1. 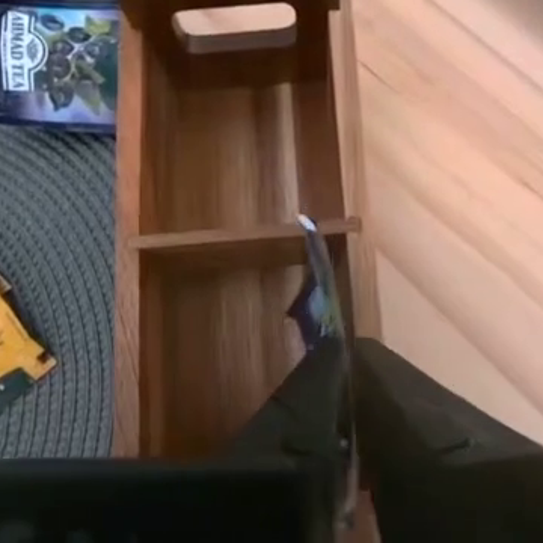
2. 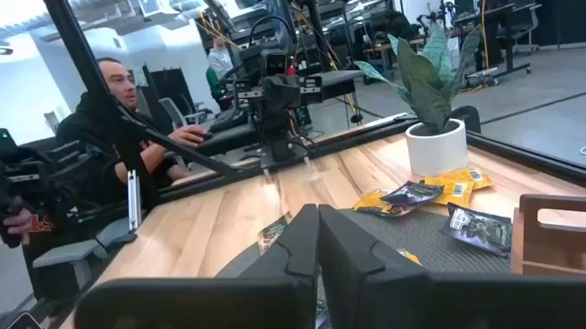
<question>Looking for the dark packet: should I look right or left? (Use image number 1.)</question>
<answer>left</answer>
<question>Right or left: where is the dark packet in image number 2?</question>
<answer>right</answer>
